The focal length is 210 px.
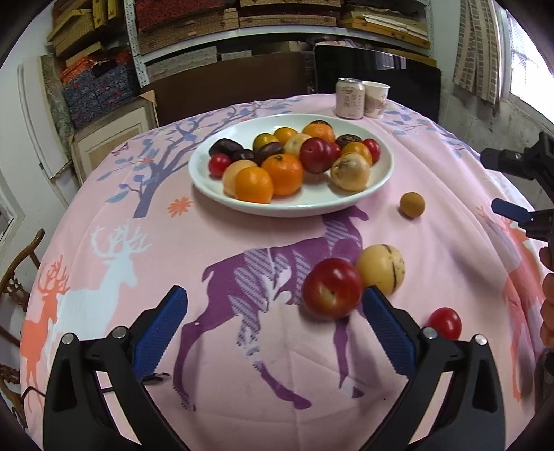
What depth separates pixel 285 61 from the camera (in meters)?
0.870

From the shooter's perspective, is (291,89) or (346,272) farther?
(291,89)

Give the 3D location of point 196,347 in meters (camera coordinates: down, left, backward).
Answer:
(0.086, 0.056, -0.130)

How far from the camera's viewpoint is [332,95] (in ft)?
1.820

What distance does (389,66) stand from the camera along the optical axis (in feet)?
5.802

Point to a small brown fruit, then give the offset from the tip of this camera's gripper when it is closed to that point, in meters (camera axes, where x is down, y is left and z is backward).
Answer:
(412, 205), offset (-0.059, -0.143, -0.054)

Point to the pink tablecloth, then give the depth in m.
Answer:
[242,250], 0.188 m

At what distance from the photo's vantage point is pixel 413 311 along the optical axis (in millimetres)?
131

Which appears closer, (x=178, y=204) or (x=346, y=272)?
(x=346, y=272)

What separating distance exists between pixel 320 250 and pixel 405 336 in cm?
11.8

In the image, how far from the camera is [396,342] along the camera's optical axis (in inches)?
2.75

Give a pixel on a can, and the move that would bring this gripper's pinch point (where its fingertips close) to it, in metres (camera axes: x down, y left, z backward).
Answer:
(350,98), offset (-0.310, -0.162, -0.238)

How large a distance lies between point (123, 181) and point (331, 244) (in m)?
0.360

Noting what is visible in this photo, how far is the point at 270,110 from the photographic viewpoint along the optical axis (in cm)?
45.4

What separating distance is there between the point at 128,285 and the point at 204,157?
185mm

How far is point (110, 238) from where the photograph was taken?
0.688 feet

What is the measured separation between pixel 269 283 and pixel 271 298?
0.52 inches

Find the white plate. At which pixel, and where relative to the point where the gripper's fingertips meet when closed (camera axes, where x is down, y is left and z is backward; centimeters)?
[208,173], offset (-10.3, 8.1, -12.0)

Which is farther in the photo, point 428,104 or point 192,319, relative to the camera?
point 428,104

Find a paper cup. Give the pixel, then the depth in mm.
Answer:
[376, 100], 378 mm

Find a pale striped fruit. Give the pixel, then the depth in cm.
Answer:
(381,271), 12.8 cm

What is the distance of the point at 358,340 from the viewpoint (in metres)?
0.125

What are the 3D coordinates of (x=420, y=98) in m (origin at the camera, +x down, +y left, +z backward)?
(-1.002, -1.125, -1.113)
